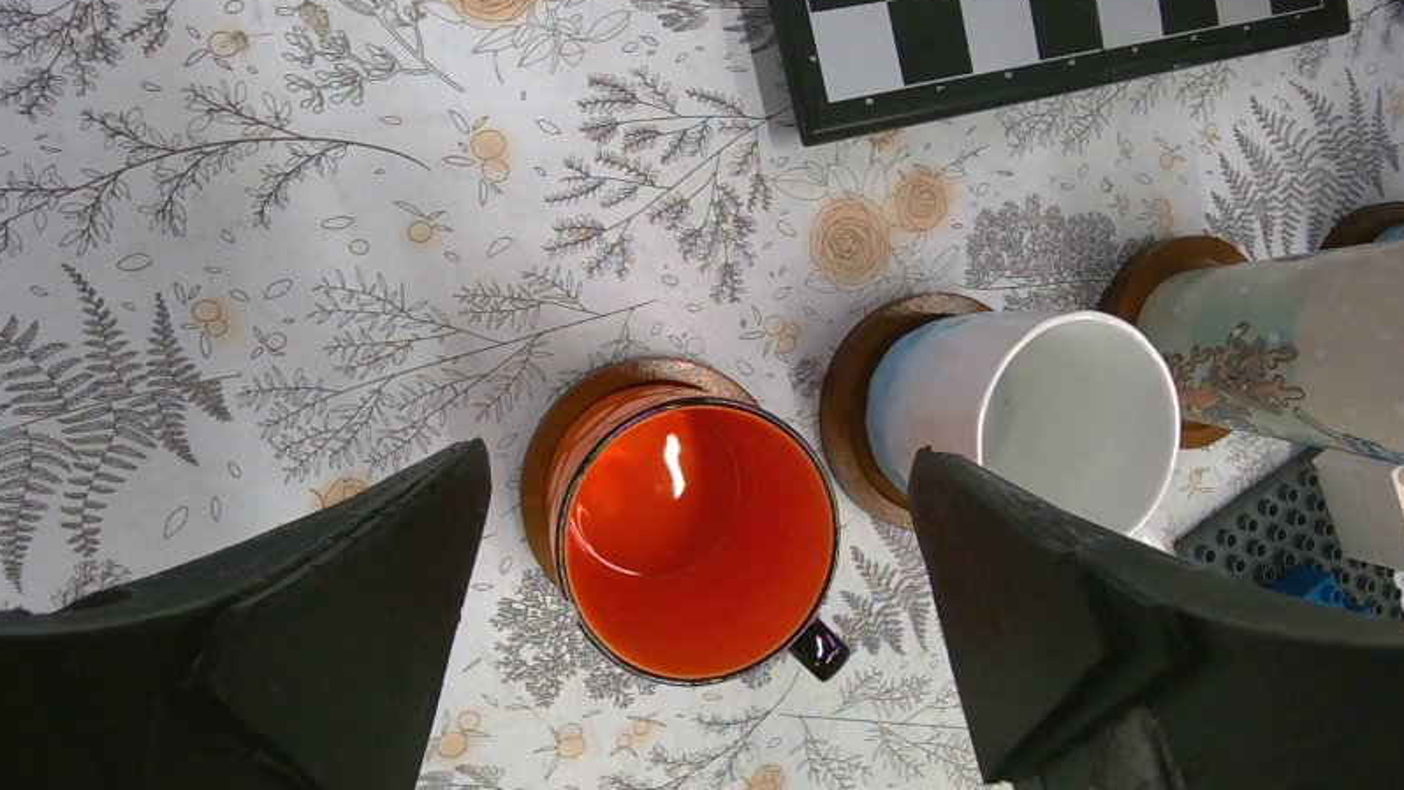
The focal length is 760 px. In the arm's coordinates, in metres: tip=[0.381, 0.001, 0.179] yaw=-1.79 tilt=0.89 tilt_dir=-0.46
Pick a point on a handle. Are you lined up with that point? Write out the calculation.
Handle: pixel (820, 650)
Going straight down, the gripper lands at: (634, 437)
Error right in the image ≈ 0.067 m
Error up in the image ≈ -0.075 m
Image right, in the arm's axes = (cos(yaw), sin(yaw)) = (cos(-1.79), sin(-1.79)) = (-0.217, -0.976)
Image up, in the arm's axes = (-sin(yaw), cos(yaw)) = (0.976, -0.217)
Move = error right × image right + error up × image up = 0.067 × (-0.217, -0.976) + (-0.075) × (0.976, -0.217) = (-0.088, -0.049) m
New position = tip + move = (0.381, 0.001) + (-0.088, -0.049) = (0.293, -0.048) m
Distance to move = √((-0.088)² + (-0.049)²) = 0.101 m
Lined up (within 0.02 m)? 0.101 ≥ 0.02, so no
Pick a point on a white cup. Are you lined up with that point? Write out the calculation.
White cup: pixel (1028, 393)
Going straight down, the gripper lands at: (634, 437)
Error right in the image ≈ 0.191 m
Error up in the image ≈ 0.009 m
Image right, in the arm's axes = (cos(yaw), sin(yaw)) = (cos(-1.79), sin(-1.79)) = (-0.217, -0.976)
Image up, in the arm's axes = (-sin(yaw), cos(yaw)) = (0.976, -0.217)
Move = error right × image right + error up × image up = 0.191 × (-0.217, -0.976) + 0.009 × (0.976, -0.217) = (-0.033, -0.188) m
New position = tip + move = (0.381, 0.001) + (-0.033, -0.188) = (0.348, -0.187) m
Distance to move = √((-0.033)² + (-0.188)²) = 0.191 m
Lined up (within 0.02 m)? 0.191 ≥ 0.02, so no
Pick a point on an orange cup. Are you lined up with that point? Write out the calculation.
Orange cup: pixel (690, 491)
Going straight down, the gripper lands at: (634, 437)
Error right in the image ≈ 0.039 m
Error up in the image ≈ -0.030 m
Image right, in the arm's axes = (cos(yaw), sin(yaw)) = (cos(-1.79), sin(-1.79)) = (-0.217, -0.976)
Image up, in the arm's axes = (-sin(yaw), cos(yaw)) = (0.976, -0.217)
Move = error right × image right + error up × image up = 0.039 × (-0.217, -0.976) + (-0.030) × (0.976, -0.217) = (-0.038, -0.032) m
New position = tip + move = (0.381, 0.001) + (-0.038, -0.032) = (0.343, -0.031) m
Distance to move = √((-0.038)² + (-0.032)²) = 0.050 m
Lined up (within 0.02 m)? 0.050 ≥ 0.02, so no
